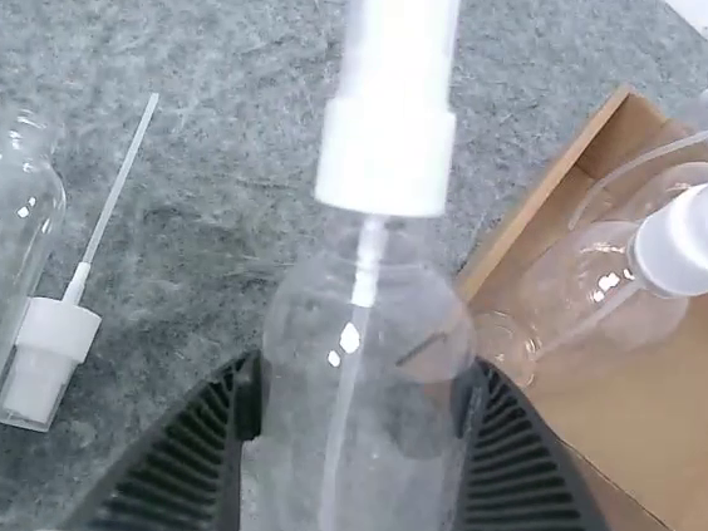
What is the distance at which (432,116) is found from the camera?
107 mm

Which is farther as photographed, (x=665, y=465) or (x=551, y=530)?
(x=665, y=465)

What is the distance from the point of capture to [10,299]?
201 mm

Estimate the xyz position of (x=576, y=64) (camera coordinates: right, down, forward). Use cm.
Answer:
(12.6, -11.4, 32.5)

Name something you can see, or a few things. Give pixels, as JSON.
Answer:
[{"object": "clear bottle", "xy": [363, 330]}]

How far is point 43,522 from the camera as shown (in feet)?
0.584

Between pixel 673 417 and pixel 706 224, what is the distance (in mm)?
154

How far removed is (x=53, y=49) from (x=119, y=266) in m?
0.107

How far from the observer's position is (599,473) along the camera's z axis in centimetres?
17.2

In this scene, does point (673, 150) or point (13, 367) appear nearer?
point (13, 367)

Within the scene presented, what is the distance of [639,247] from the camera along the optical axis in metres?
0.149

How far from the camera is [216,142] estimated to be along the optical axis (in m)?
0.246

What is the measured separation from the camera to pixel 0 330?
192 mm

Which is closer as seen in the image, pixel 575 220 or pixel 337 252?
pixel 337 252

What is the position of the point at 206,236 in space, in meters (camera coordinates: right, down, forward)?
(-0.059, -0.012, 0.228)

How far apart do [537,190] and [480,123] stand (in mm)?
84

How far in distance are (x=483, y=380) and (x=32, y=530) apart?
153 mm

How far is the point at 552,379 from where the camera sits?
23.6 centimetres
